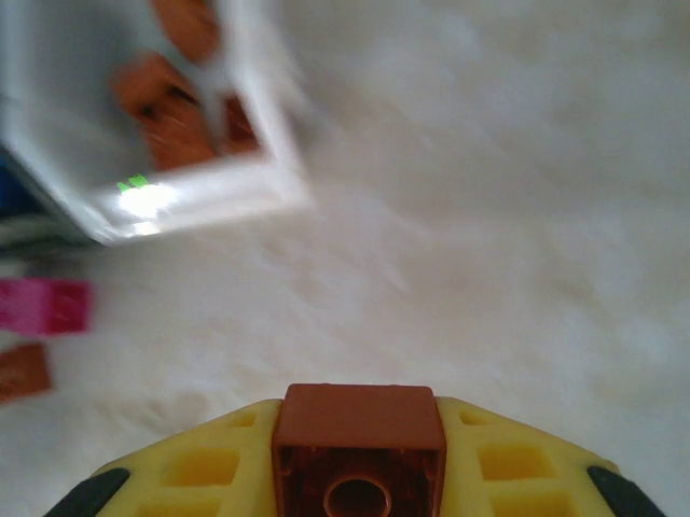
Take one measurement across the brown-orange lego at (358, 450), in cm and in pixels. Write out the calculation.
Physical size ≈ 2.8 cm
Endpoints: (272, 450), (445, 450)
Apparent size = 445 - 272 = 173 px
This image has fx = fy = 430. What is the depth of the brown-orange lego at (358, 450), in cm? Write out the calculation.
Depth = focal length × physical size / apparent size = 430 × 2.8 / 173 = 7.0 cm
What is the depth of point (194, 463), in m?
0.068
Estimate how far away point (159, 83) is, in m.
0.218
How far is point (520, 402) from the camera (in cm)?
20.0
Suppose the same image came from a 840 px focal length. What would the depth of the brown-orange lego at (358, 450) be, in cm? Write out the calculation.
Depth = focal length × physical size / apparent size = 840 × 2.8 / 173 = 13.6 cm
